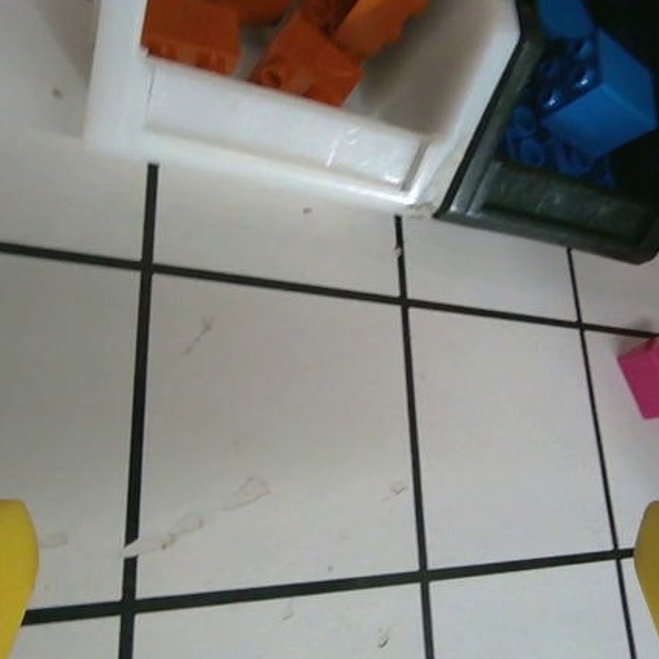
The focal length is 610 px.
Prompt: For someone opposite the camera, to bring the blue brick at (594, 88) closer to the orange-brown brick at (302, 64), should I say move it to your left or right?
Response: Right

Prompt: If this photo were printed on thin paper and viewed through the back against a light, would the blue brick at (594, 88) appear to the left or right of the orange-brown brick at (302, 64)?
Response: Left

